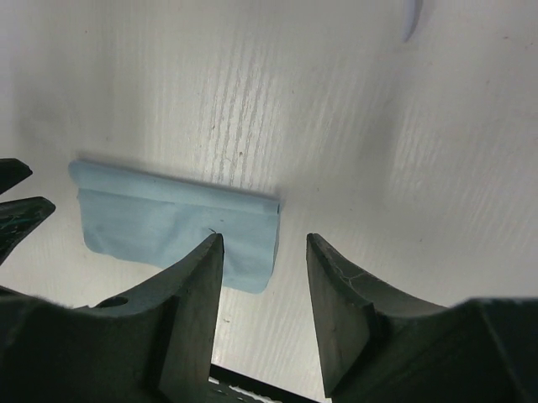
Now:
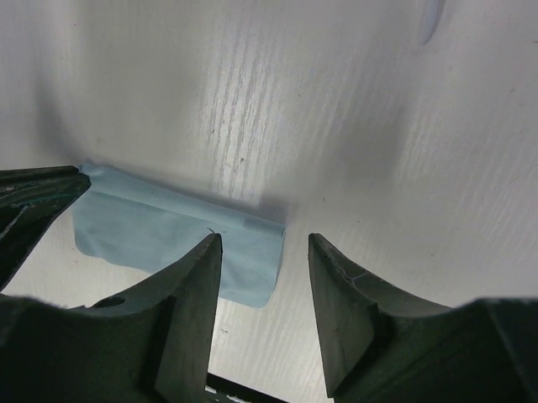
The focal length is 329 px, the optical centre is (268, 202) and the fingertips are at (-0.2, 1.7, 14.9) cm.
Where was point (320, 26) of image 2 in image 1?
[310, 27]
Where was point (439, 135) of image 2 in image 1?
[422, 126]
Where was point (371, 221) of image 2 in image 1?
[362, 208]
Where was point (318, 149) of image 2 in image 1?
[311, 142]
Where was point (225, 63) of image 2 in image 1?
[224, 63]
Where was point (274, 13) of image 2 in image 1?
[269, 16]
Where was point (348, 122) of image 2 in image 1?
[338, 115]
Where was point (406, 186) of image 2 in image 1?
[394, 175]
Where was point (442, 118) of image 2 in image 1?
[425, 110]
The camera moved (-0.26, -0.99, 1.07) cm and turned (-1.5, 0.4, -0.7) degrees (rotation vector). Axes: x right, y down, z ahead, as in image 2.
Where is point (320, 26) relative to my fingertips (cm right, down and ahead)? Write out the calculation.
Same point in image 1: (310, 27)
Lens distortion: small
Without the rotation = (310, 27) rotated by (1.5, -0.4, 0.7) degrees = (310, 16)
Shift in x = 310 - 320 = -10 px
Pixels from centre = 310 - 268 = 42 px
Depth = (focal length * move right - pixels from centre * move ahead) / shift = (329 * (-0.26) - 42 * 1.07) / (-10) = (-85.54 - 44.94) / (-10) = -130.48 / (-10) = 13.0 cm
Right of the camera = (x - centre x) * depth / focal length = (320 - 268) * 13.0 / 329 = 2.1 cm
Down from the camera = (y - centre y) * depth / focal length = (26 - 202) * 13.0 / 329 = -7.0 cm
From the fingertips = (right, down, depth) - fingertips = (2.1, -7.0, 13.0) - (-0.2, 1.7, 14.9) = (2.3, -8.7, -1.9) cm
Would closing now pinch that exact spot? no
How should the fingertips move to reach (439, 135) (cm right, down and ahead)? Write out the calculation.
Same point in image 1: (422, 126)
Lens distortion: small
Without the rotation = (422, 126) rotated by (1.5, -0.4, 0.7) degrees = (421, 119)
Shift in x = 421 - 439 = -18 px
Pixels from centre = 421 - 268 = 153 px
Depth = (focal length * move right - pixels from centre * move ahead) / shift = (329 * (-0.26) - 153 * 1.07) / (-18) = (-85.54 - 163.71) / (-18) = -249.25 / (-18) = 13.8 cm
Right of the camera = (x - centre x) * depth / focal length = (439 - 268) * 13.8 / 329 = 7.2 cm
Down from the camera = (y - centre y) * depth / focal length = (135 - 202) * 13.8 / 329 = -2.8 cm
From the fingertips = (right, down, depth) - fingertips = (7.2, -2.8, 13.8) - (-0.2, 1.7, 14.9) = (7.4, -4.5, -1.1) cm
Would closing now pinch that exact spot? no
